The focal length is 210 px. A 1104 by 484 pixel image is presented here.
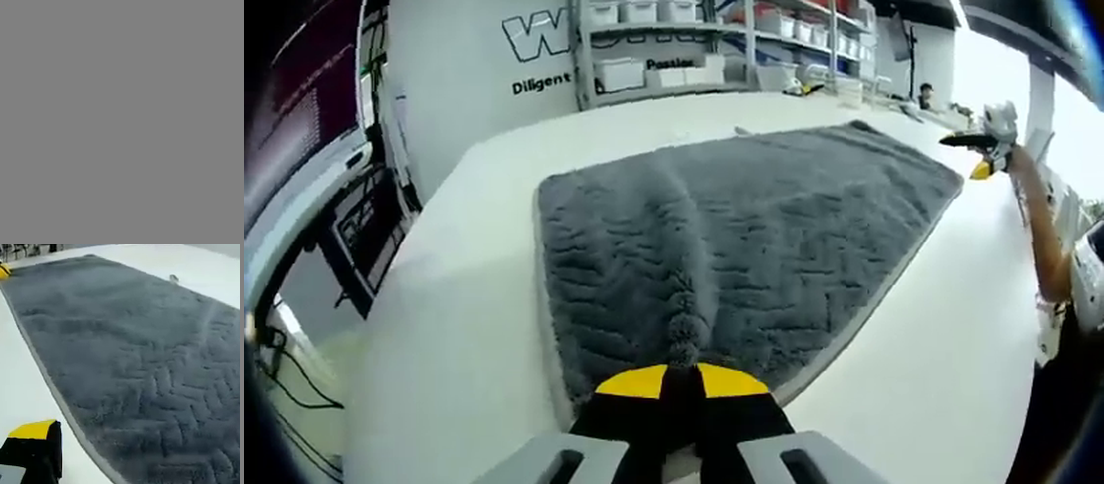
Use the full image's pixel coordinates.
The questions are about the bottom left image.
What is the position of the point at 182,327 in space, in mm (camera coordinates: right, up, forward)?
(85, 50, 273)

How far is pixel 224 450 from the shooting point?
0.135 metres

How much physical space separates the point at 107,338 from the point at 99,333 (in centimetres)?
1.6

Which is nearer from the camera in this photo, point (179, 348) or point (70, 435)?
point (70, 435)

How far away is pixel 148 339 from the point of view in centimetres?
25.3

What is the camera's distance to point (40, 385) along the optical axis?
0.663 ft

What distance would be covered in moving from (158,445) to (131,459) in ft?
0.077

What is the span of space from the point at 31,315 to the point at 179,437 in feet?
0.908

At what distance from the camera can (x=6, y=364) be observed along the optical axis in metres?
0.227

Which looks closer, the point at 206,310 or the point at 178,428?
the point at 178,428

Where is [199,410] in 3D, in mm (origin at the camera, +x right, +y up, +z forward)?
(66, -42, 168)

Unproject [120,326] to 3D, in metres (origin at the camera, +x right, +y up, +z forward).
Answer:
(0.000, 0.049, 0.276)

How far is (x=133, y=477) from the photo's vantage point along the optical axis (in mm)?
130

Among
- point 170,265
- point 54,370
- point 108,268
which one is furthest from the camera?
point 170,265

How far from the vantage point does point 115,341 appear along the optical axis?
250 mm

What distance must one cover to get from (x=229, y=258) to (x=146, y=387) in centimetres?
93.9

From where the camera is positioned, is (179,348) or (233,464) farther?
(179,348)

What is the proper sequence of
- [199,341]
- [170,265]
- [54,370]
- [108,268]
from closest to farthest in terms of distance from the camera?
[54,370] < [199,341] < [108,268] < [170,265]

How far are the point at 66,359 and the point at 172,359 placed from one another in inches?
4.59

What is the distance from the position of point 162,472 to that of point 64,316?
0.249m

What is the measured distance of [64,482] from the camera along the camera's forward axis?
0.425 feet

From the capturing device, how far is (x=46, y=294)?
0.373 m

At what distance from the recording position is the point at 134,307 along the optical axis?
320 mm
